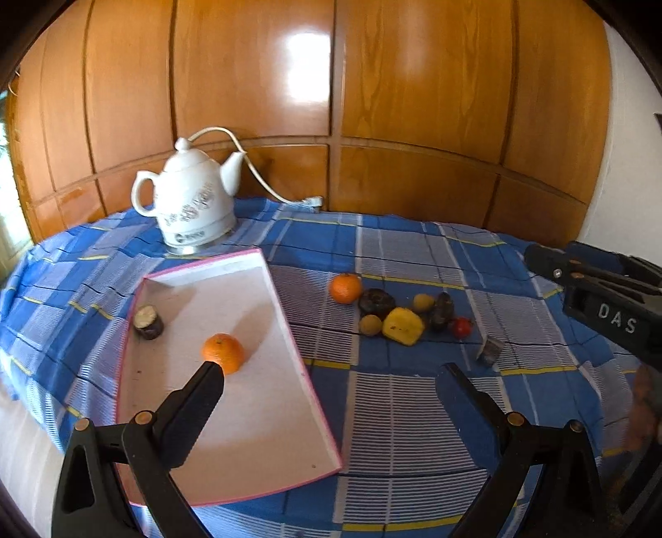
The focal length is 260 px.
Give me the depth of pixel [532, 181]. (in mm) 439 millimeters
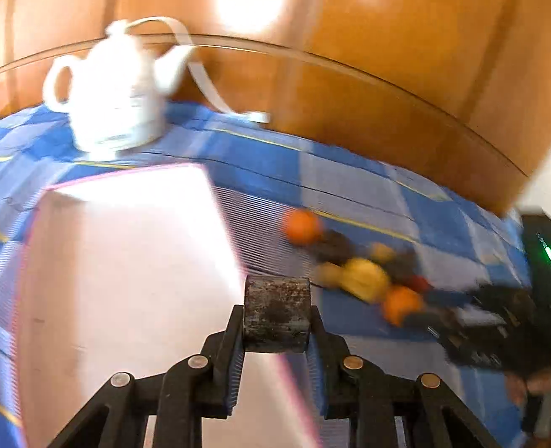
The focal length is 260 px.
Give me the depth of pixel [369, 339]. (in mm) 208 millimeters
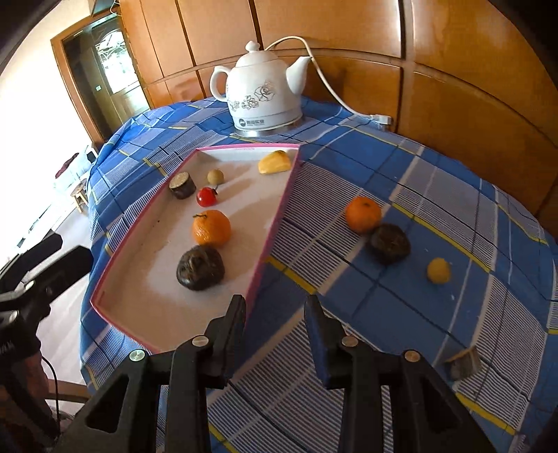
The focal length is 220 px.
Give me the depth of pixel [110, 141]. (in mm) 607 millimeters
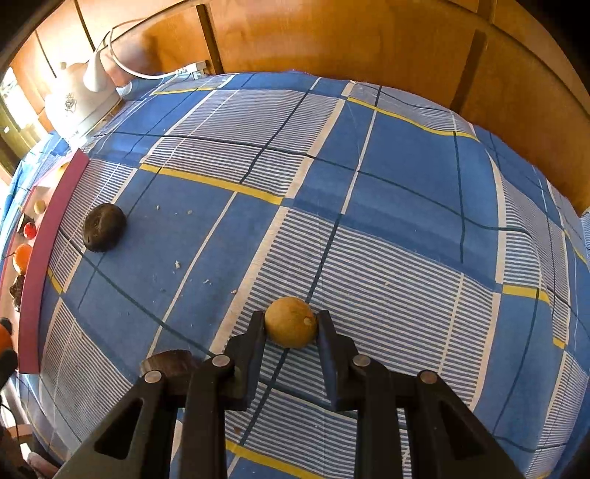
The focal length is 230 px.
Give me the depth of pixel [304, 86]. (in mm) 215 millimeters
